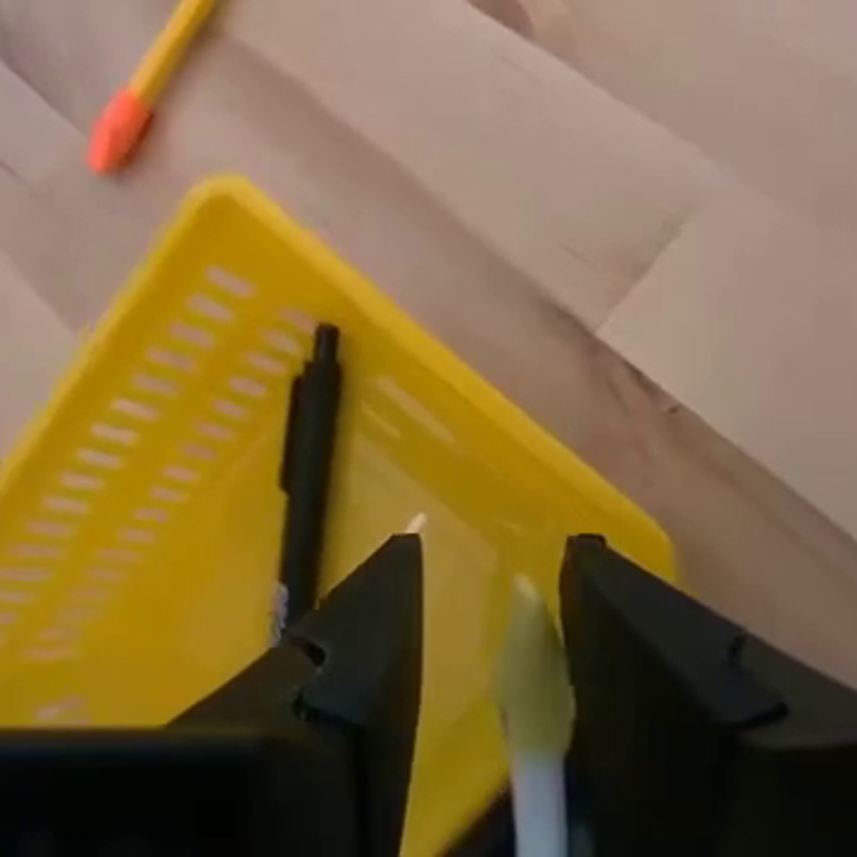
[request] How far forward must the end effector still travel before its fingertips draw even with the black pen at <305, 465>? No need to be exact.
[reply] 8 centimeters.
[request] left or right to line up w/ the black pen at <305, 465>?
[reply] Left.
